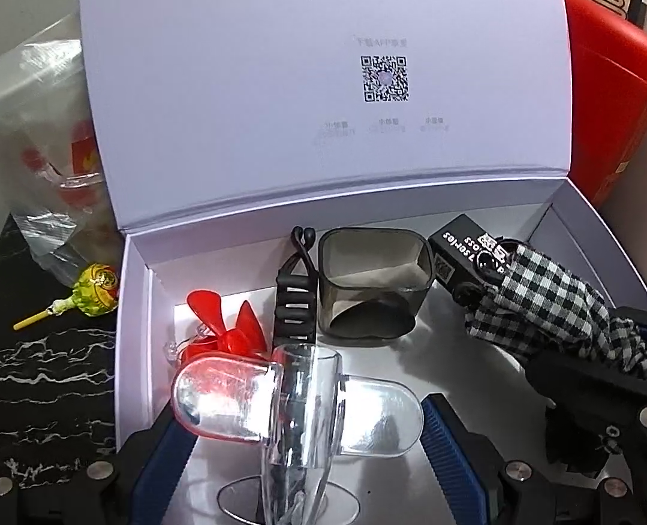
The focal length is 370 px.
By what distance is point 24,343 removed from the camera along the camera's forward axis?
16.1 cm

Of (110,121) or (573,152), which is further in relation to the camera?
(573,152)

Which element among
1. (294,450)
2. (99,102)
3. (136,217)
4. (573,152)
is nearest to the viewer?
(294,450)

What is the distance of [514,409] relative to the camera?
148 mm

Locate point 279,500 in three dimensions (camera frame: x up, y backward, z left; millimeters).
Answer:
(-64, -85, 11)

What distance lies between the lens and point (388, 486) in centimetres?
12.8

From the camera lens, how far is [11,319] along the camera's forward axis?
17.0 cm

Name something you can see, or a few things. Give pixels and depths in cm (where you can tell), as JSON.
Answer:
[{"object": "black ridged strap", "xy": [294, 301], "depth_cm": 13.8}, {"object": "red propeller", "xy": [220, 322], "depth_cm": 14.2}, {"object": "clear plastic stand", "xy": [298, 421]}, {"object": "open white gift box", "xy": [140, 325], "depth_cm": 12.4}, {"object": "smoky square cup", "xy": [373, 277], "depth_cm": 13.9}, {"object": "bagged cup", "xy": [32, 151], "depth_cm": 11.6}]

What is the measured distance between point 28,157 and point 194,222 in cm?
8.5

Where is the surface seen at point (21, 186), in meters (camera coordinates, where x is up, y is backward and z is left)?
(0.040, -0.125, 0.138)

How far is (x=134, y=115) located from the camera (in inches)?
4.57

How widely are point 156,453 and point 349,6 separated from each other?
0.520 ft

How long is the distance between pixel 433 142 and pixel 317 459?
128mm

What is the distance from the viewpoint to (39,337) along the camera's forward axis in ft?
0.539

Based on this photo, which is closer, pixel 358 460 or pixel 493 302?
pixel 493 302

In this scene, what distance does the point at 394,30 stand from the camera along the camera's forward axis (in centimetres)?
12.3

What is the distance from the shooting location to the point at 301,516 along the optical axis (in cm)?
8.4

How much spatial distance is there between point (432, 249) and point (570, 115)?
0.376ft
